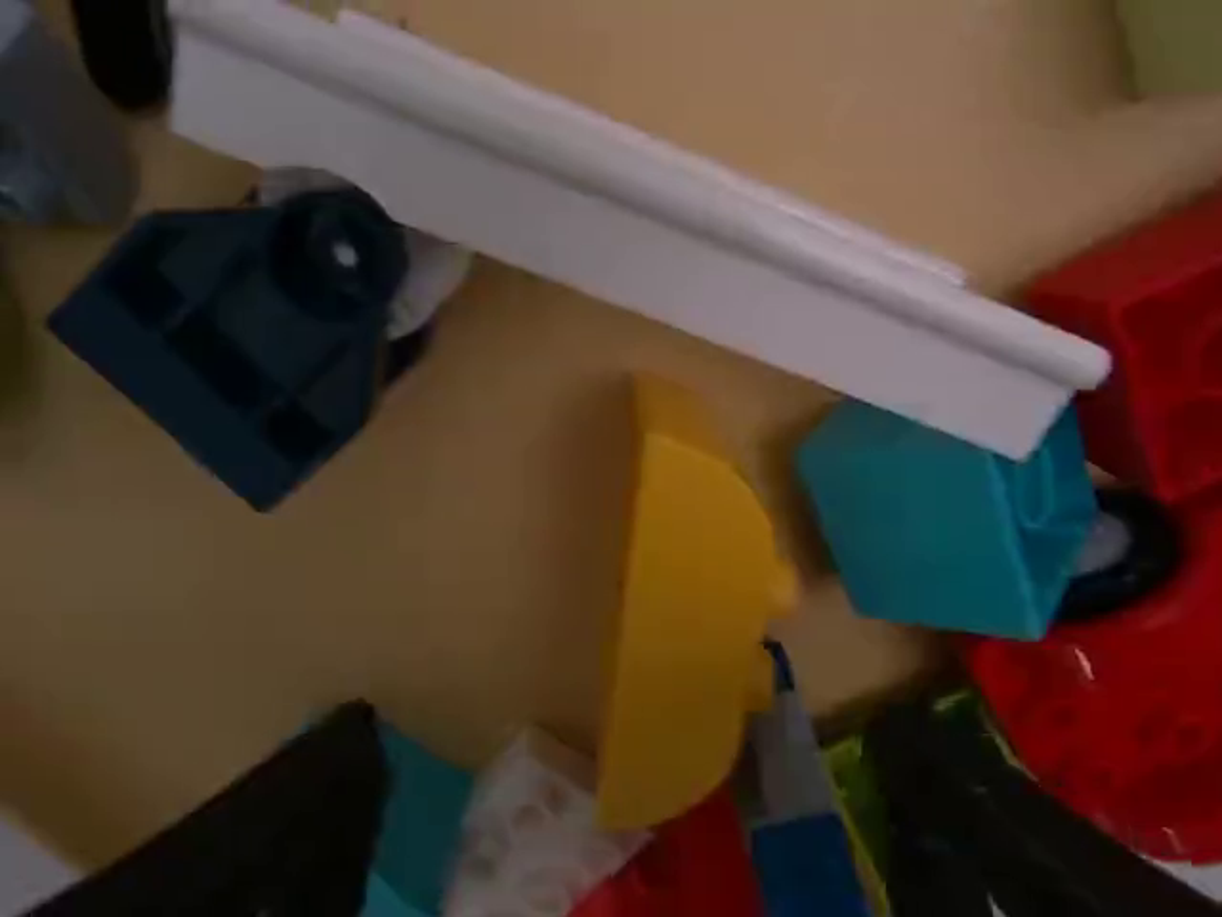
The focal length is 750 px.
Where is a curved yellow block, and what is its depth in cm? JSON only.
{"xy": [686, 619], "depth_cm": 10.1}
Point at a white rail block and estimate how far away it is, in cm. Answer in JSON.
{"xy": [611, 214], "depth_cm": 7.5}
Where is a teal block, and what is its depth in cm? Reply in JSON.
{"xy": [927, 512], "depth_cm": 10.5}
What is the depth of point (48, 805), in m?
0.147
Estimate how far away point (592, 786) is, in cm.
14.2
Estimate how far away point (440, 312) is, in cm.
11.7
